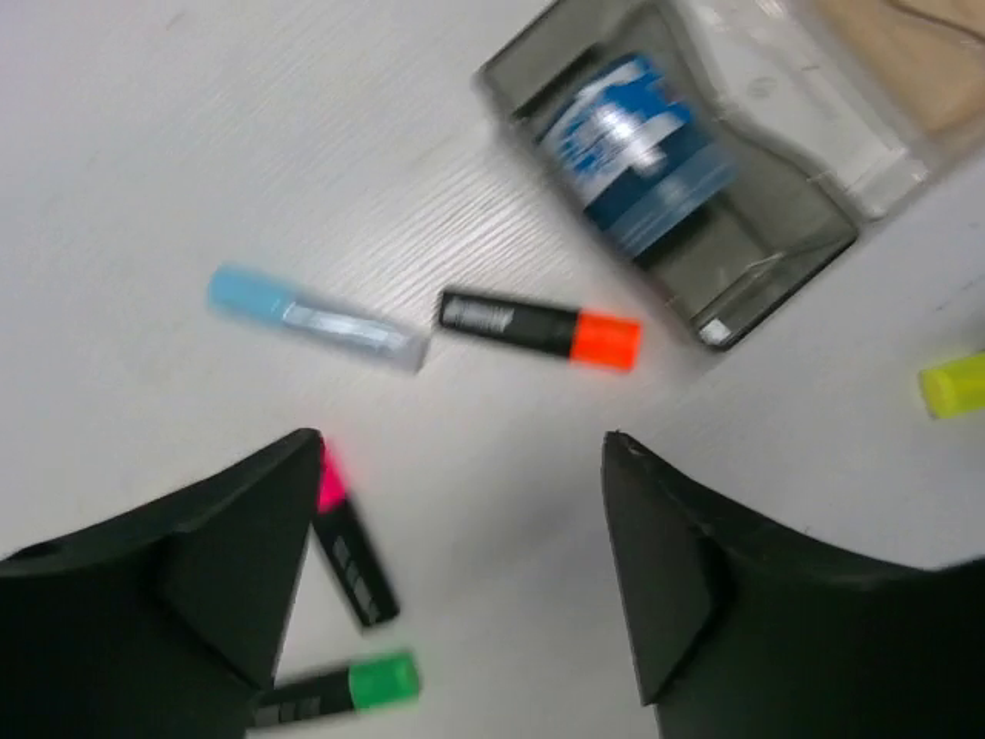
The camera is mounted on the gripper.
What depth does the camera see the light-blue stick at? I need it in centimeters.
Approx. 32.2 centimetres
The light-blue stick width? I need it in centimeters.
Approx. 2.2 centimetres
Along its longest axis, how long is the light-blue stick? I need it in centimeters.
Approx. 12.4 centimetres
